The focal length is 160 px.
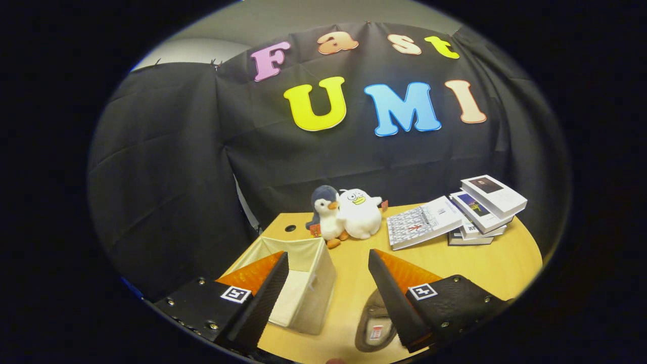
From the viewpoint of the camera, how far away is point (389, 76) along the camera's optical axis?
0.538m

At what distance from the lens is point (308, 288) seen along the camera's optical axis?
0.756 ft

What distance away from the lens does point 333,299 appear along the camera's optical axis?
1.056 feet

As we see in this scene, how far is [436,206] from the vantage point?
473 millimetres

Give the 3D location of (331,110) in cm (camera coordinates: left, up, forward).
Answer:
(-1.6, 38.0, 66.2)

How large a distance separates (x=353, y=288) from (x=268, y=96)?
964 millimetres

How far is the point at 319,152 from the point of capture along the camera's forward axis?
75.2 centimetres

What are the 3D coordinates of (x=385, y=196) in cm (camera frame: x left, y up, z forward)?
(-28.4, -7.2, 77.4)

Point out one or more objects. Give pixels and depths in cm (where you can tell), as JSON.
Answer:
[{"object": "white plush", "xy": [360, 212], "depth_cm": 50.6}, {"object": "grey shoe", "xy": [374, 328]}, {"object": "penguin plush", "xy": [326, 212], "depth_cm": 50.5}, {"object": "wooden bench", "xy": [455, 263]}]

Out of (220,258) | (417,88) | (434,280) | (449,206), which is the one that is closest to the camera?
(434,280)

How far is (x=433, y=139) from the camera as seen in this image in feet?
2.005

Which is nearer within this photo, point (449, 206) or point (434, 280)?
point (434, 280)

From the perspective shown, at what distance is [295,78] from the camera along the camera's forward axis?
615 mm

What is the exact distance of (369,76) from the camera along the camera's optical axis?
0.559 m

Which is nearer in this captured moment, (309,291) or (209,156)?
(309,291)

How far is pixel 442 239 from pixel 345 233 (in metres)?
0.342

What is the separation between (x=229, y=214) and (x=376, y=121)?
0.948 metres

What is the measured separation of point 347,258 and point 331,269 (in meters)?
0.114
